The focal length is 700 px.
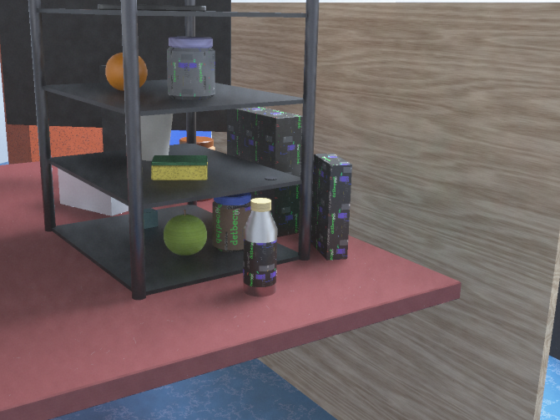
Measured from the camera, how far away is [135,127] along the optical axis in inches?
37.19

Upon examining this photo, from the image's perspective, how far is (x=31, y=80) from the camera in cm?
167.5

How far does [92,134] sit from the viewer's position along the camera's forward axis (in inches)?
107.07

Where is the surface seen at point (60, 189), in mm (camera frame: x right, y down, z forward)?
(-472, -45, 1487)

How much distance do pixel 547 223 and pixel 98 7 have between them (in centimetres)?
83.6

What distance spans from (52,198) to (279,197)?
427 mm

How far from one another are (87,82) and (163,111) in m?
0.77

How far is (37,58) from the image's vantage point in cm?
122.4

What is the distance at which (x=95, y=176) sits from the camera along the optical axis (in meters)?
1.15

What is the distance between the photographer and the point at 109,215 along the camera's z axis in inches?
55.96

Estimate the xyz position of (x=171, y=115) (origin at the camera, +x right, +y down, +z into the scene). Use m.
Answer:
(-0.200, -0.174, 1.278)

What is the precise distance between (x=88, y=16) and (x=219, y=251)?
754 millimetres

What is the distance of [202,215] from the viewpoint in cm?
142.0

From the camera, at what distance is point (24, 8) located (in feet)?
5.34

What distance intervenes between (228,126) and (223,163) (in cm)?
13.7

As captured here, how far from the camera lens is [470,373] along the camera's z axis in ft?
4.72

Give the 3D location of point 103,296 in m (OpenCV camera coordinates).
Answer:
(-0.260, 0.128, 1.022)
